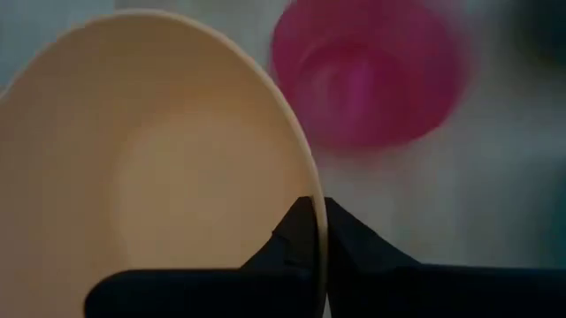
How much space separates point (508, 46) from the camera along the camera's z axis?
22.2 cm

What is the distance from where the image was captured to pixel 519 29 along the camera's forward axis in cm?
22.5

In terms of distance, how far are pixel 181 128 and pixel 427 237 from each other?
6.59 inches

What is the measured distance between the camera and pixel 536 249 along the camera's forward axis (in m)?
0.186

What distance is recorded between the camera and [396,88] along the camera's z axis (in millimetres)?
212

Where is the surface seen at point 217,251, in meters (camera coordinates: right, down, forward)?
(-0.032, 0.044, 0.136)

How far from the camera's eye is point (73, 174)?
0.145 m

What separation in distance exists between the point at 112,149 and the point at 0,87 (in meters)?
0.182

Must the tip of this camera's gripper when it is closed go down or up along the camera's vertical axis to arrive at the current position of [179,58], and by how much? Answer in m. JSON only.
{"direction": "up", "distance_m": 0.061}

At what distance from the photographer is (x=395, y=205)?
197mm

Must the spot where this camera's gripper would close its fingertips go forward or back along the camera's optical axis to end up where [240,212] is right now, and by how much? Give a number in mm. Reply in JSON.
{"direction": "forward", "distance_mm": 24}

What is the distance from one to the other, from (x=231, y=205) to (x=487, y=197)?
0.174m

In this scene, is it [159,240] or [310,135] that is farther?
[310,135]

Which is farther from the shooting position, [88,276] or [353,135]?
[353,135]

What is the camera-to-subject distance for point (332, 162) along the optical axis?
0.679 ft

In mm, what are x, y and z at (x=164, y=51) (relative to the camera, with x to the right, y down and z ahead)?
(-51, -45, 120)

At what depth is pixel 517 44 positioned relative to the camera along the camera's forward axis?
22.2 centimetres

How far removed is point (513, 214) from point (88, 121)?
26.0cm

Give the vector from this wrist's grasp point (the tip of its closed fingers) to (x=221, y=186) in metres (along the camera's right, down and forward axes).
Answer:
(-0.041, -0.005, 0.028)

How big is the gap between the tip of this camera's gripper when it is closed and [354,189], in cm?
9.9

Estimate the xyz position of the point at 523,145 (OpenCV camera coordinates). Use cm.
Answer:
(16.9, -1.0, 20.3)

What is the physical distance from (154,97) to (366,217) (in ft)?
0.488

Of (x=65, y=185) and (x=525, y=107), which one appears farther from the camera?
(x=525, y=107)

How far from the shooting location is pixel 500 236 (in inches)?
7.43

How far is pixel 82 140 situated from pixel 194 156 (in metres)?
0.058
